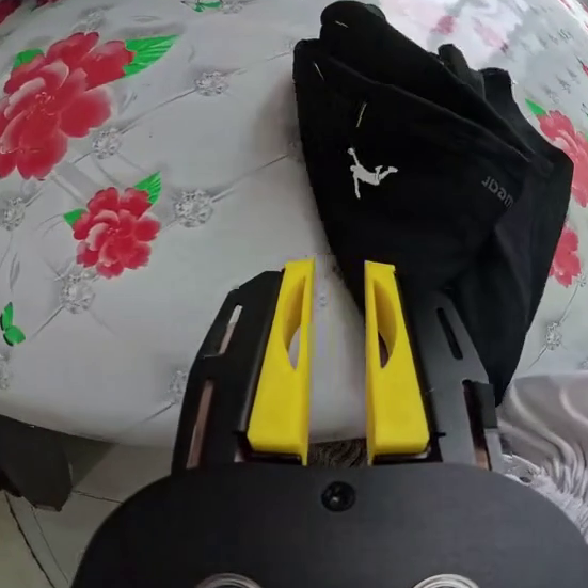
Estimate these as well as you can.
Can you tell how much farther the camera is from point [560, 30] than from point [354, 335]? 0.207 metres
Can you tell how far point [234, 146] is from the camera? 0.285 metres
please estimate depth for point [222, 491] 0.053 metres
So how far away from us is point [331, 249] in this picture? 0.285 metres
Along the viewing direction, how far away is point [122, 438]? 0.248 metres
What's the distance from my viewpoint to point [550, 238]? 0.317 metres
